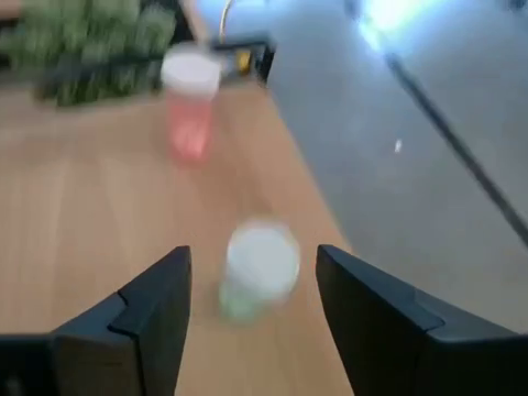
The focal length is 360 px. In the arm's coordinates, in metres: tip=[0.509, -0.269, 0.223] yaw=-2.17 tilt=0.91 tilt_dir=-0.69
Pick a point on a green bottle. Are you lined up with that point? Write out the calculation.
Green bottle: pixel (254, 270)
Spot straight below the gripper: (252, 273)
Gap right in the image ≈ 0.001 m
Gap up in the image ≈ 0.001 m
Image right, in the arm's axes = (cos(yaw), sin(yaw)) = (cos(-2.17), sin(-2.17)) = (-0.564, -0.826)
Image up, in the arm's axes = (-sin(yaw), cos(yaw)) = (0.826, -0.564)
Move = gap right * image right + gap up * image up = 0.001 * (-0.564, -0.826) + 0.001 * (0.826, -0.564) = (0.000, -0.001) m
Target = tip + move = (0.509, -0.269) + (0.000, -0.001) = (0.509, -0.270) m
Distance to move = sqrt(0.000^2 + (-0.001)^2) = 0.001 m
Lined up (within 0.02 m)? 0.001 < 0.02, so yes
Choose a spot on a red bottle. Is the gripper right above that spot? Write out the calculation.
Red bottle: pixel (190, 105)
Spot straight below the gripper: (252, 273)
Gap right in the image ≈ -0.025 m
Gap up in the image ≈ 0.091 m
Image right, in the arm's axes = (cos(yaw), sin(yaw)) = (cos(-2.17), sin(-2.17)) = (-0.564, -0.826)
Image up, in the arm's axes = (-sin(yaw), cos(yaw)) = (0.826, -0.564)
Move = gap right * image right + gap up * image up = -0.025 * (-0.564, -0.826) + 0.091 * (0.826, -0.564) = (0.089, -0.031) m
Target = tip + move = (0.509, -0.269) + (0.089, -0.031) = (0.598, -0.300) m
Distance to move = sqrt(0.089^2 + (-0.031)^2) = 0.094 m
Lined up (within 0.02 m)? 0.094 >= 0.02, so no
